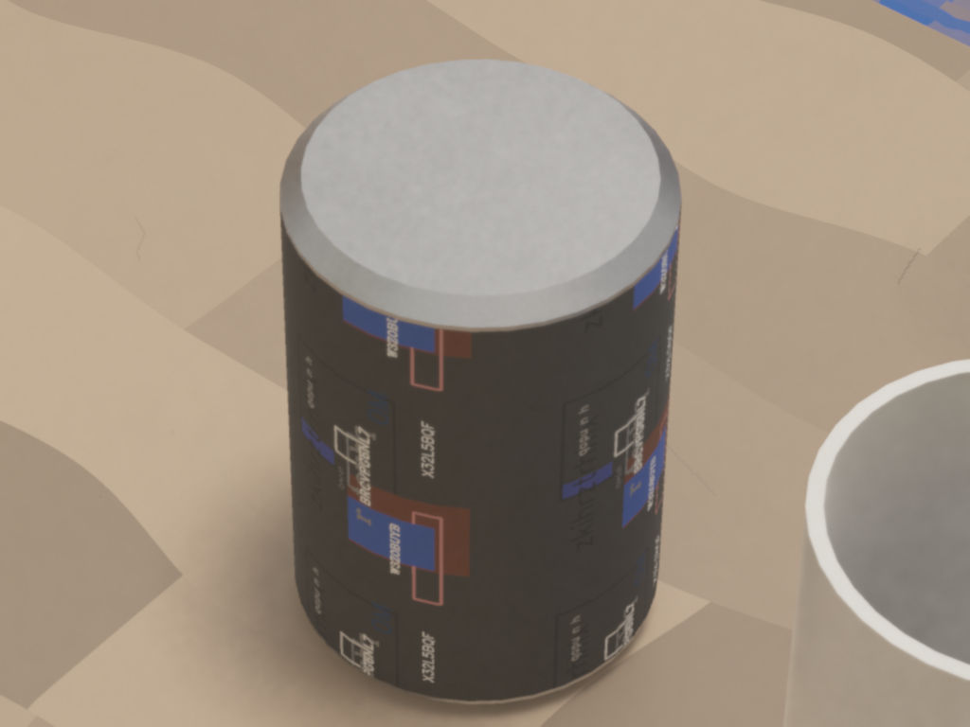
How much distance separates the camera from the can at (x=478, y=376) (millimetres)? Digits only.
653

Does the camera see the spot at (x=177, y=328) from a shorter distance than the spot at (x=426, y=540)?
No

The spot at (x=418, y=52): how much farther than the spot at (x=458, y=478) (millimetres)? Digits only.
195

